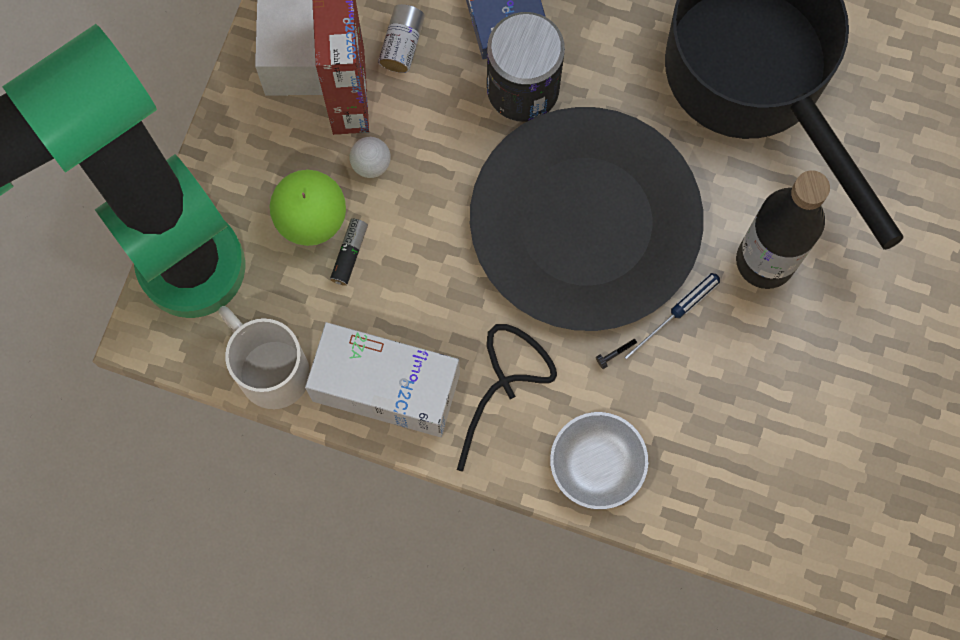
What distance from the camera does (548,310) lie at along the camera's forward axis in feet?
5.231

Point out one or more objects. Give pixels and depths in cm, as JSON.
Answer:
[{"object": "bolt", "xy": [613, 354], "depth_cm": 158.9}, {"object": "bottle", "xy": [783, 232], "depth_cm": 146.4}]

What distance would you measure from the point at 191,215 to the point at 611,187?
1.439 ft

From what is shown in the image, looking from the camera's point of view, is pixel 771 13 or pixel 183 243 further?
pixel 771 13

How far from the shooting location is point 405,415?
1513 mm

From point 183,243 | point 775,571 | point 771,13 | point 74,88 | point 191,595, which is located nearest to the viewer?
point 74,88

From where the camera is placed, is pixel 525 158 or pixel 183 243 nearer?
pixel 183 243

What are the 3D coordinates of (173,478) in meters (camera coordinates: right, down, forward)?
(-0.445, 0.230, 2.373)

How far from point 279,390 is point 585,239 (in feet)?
1.125

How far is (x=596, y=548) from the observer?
235.0 cm

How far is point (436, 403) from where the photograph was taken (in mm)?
1515

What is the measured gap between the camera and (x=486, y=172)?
162.5 cm

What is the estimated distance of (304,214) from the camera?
61.57 inches

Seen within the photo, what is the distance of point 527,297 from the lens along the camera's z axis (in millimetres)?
1598

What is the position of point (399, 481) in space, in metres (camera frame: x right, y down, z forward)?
(-0.117, 0.234, 2.372)

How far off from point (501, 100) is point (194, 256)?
1.128 feet

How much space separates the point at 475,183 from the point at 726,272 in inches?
10.39

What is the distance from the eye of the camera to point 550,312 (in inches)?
62.74
